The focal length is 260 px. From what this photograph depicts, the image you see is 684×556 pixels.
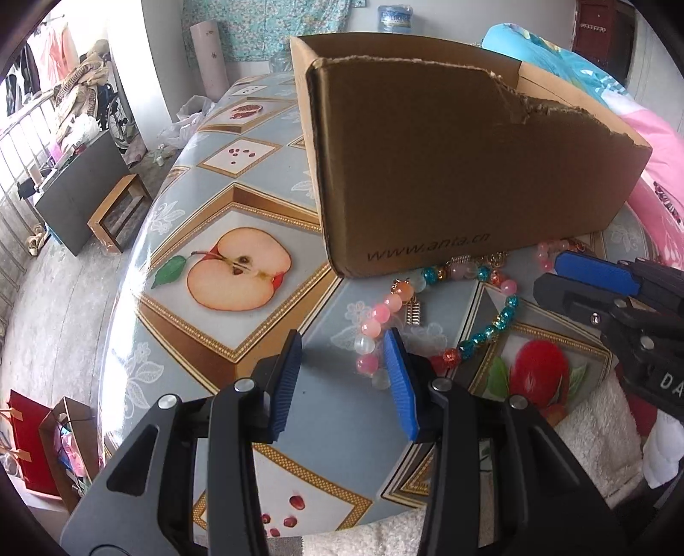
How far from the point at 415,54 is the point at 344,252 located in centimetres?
26.7

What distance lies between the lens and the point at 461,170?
0.306 feet

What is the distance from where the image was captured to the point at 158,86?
98.2 centimetres

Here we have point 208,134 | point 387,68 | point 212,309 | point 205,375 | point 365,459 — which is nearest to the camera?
point 387,68

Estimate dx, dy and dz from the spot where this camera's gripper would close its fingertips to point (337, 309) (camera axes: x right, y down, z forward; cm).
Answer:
(-0.3, -1.5, 0.9)

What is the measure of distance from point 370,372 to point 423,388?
0.045 metres

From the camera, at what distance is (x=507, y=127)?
0.076 m

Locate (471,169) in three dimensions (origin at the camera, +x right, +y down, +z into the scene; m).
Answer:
(0.053, -0.043, 0.093)

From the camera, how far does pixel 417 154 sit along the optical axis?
85 mm

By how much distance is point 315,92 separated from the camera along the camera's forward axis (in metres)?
0.063

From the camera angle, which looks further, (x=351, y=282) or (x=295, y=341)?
(x=351, y=282)

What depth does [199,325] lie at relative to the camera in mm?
133

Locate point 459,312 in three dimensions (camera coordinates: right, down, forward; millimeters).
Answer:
(65, 22, 136)

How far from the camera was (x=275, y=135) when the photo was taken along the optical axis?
0.258m

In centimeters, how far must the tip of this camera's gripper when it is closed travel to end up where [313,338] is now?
1.6

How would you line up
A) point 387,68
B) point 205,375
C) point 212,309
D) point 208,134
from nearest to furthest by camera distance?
point 387,68, point 205,375, point 212,309, point 208,134

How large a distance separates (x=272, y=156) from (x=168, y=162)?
143.1 centimetres

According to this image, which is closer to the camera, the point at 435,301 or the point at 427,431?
the point at 427,431

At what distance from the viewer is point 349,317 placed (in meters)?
0.137

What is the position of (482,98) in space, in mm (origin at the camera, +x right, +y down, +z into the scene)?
(47, -59, 65)

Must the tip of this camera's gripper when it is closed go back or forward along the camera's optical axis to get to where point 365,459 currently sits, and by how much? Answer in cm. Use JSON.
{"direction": "back", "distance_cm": 3.5}

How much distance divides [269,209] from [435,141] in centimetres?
13.6

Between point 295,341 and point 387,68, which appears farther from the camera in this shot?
point 295,341

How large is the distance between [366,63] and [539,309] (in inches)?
6.46

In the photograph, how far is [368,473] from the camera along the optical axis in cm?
9.2

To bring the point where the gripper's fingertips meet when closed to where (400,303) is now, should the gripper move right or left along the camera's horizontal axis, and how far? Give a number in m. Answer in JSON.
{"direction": "right", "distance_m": 0.030}

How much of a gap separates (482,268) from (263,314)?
133 mm
